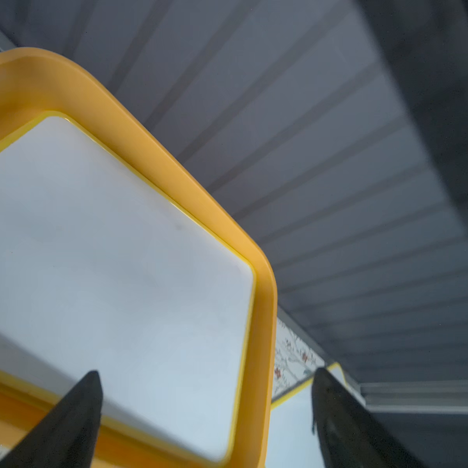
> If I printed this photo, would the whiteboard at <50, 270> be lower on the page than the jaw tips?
no
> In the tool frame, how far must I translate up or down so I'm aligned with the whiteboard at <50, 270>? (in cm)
down: 3.0cm
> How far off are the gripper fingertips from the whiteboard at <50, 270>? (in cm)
approx. 16.7cm
